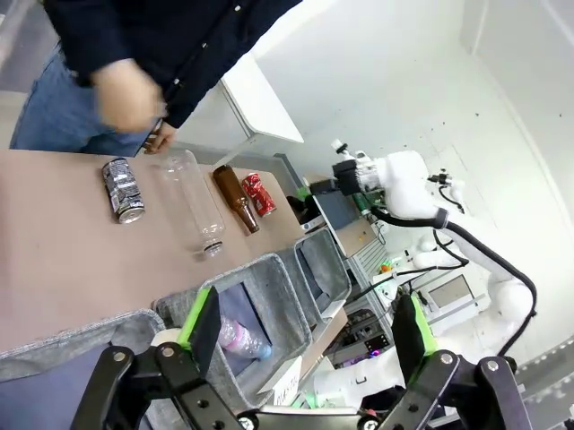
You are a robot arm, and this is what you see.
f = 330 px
Q1. How far does the point at (337, 39) lie from the point of view of this shot, in m?
A1. 2.08 meters

Q2. How much further from the camera does the point at (371, 98) appear to be than the point at (433, 44), in m?
A2. 0.55 meters

Q3. Is the camera more than 4 meters away from the point at (466, 88)?
A3. No

Q4. Estimate depth: the point at (526, 101). I need it in m.
A4. 2.42 meters

Q5. So how far is the point at (466, 88) from the point at (243, 185), in m?
A5. 2.91 meters

Q6. I need to know which is nearer the camera, the point at (243, 185) or the point at (40, 197).
A6. The point at (40, 197)

